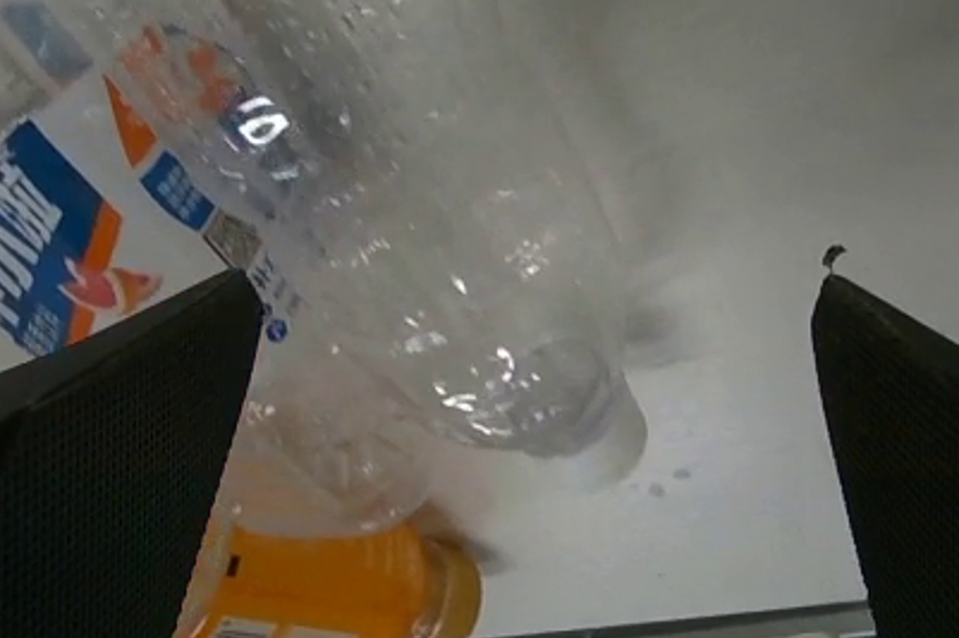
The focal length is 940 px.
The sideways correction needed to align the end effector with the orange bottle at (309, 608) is 8.0 cm to the left.
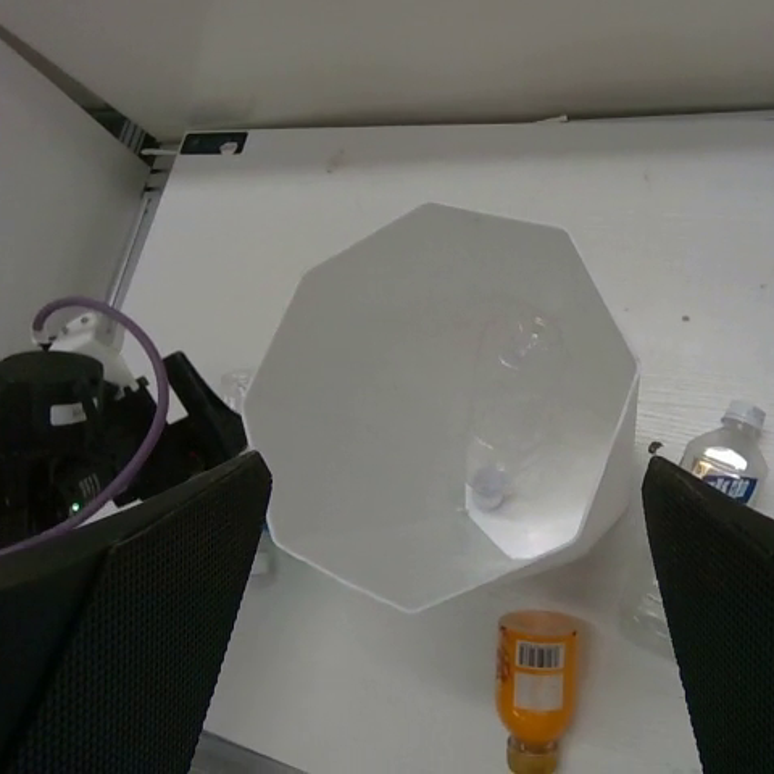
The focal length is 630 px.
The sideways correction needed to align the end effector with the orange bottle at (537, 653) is 5.0 cm to the right.
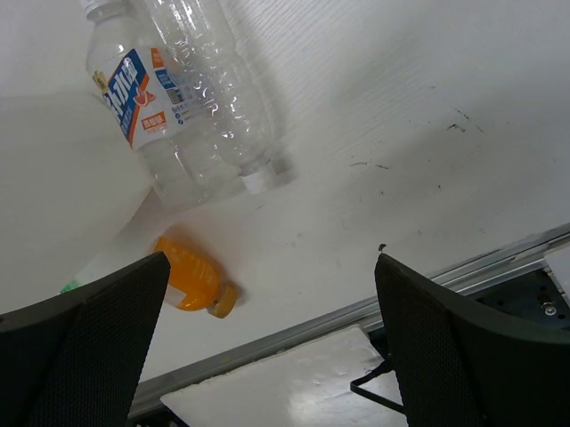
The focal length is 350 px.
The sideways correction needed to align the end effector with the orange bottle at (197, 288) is 9.1 cm to the left.
